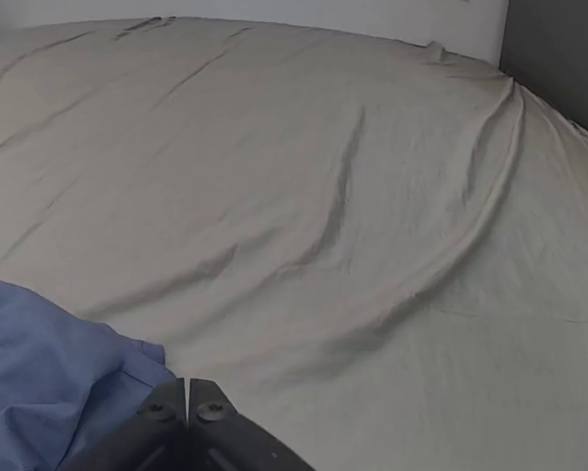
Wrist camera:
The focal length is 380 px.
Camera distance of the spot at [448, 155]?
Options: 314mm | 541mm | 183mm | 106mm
541mm
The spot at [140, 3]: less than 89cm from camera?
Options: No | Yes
No
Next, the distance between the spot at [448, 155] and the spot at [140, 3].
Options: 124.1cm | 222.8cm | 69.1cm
124.1cm
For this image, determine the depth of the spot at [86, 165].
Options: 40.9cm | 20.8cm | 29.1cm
40.9cm
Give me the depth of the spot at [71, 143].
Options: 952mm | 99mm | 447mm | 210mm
447mm
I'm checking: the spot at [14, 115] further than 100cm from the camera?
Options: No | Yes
No
